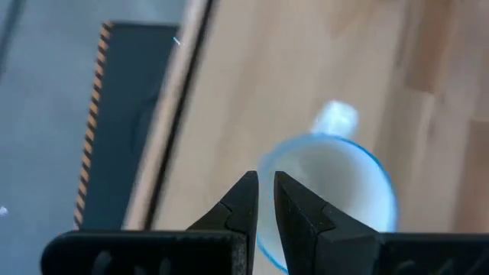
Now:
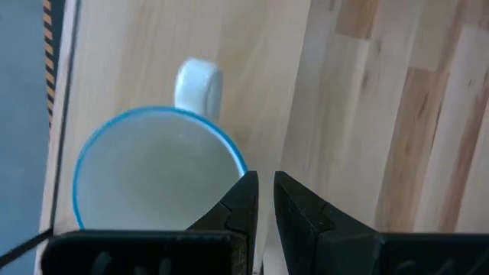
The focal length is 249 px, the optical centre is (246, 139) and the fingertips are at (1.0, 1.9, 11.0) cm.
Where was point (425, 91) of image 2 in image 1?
[488, 142]
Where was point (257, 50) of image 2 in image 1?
[347, 95]
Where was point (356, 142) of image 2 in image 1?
[424, 182]
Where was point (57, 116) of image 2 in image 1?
[157, 137]
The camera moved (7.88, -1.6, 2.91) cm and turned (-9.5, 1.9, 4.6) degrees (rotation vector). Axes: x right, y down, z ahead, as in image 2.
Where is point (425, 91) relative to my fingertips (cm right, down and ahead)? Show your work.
Same point in image 1: (488, 142)
Lens distortion: small
With the camera's turn undone = (488, 142) rotated by (9.5, -1.9, -4.6) degrees = (474, 82)
Parallax in x = 474 - 425 = 49 px
Pixels from centre = 474 - 246 = 228 px
Depth = (focal length · move right - pixels from centre · move ahead) / parallax = (249 · 7.88 - 228 · 2.91) / 49 = (1962.12 - 663.48) / 49 = 1298.64 / 49 = 26.5 cm
Right of the camera ≈ 19.5 cm
Down from the camera ≈ -5.3 cm
From the fingertips = (right, down, depth) - fingertips = (19.5, -5.3, 26.5) - (1.0, 1.9, 11.0) = (18.5, -7.2, 15.5) cm
If I closed now, would that point be between the fingertips? no
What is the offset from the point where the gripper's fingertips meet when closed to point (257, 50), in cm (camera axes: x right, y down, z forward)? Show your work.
Same point in image 1: (347, 95)
Lens distortion: small
With the camera's turn undone = (347, 95) rotated by (9.5, -1.9, -4.6) degrees = (336, 44)
Parallax in x = 336 - 257 = 79 px
Pixels from centre = 336 - 246 = 90 px
Depth = (focal length · move right - pixels from centre · move ahead) / parallax = (249 · 7.88 - 90 · 2.91) / 79 = (1962.12 - 261.9) / 79 = 1700.22 / 79 = 21.5 cm
Right of the camera = (x - centre x) · depth / focal length = (257 - 246) · 21.5 / 249 = 0.9 cm
Down from the camera = (y - centre y) · depth / focal length = (50 - 139) · 21.5 / 249 = -7.7 cm
From the fingertips = (right, down, depth) - fingertips = (0.9, -7.7, 21.5) - (1.0, 1.9, 11.0) = (-0.1, -9.6, 10.5) cm
If I closed now, would that point be between the fingertips? no
